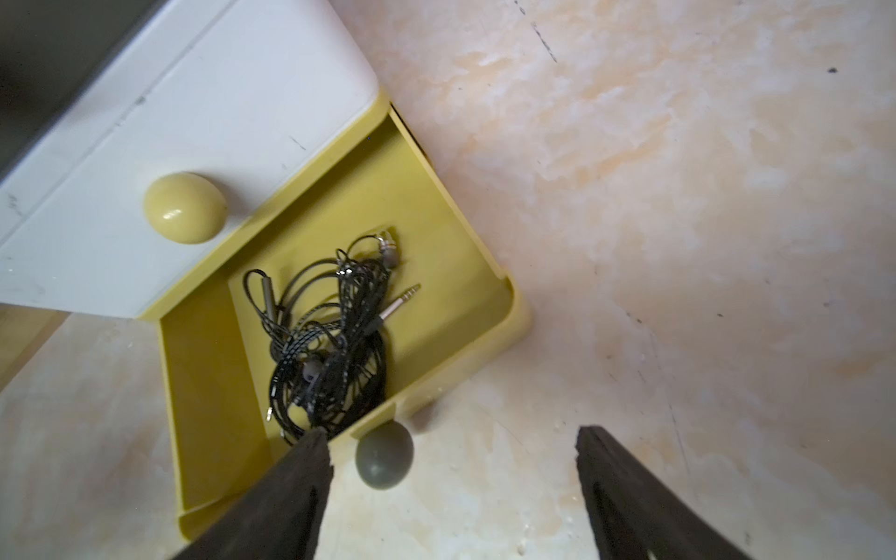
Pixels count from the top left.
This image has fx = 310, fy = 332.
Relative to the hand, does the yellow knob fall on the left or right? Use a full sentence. In this image, the yellow knob sits on the gripper's left.
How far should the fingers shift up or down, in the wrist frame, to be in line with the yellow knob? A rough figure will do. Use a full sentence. The TCP, moving up or down in the tool frame to center on the yellow knob, needs to go 5 cm up.
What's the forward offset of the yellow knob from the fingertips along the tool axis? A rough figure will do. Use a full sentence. Projected onto the approach axis, the distance from the fingertips to the yellow knob comes to 7 cm.
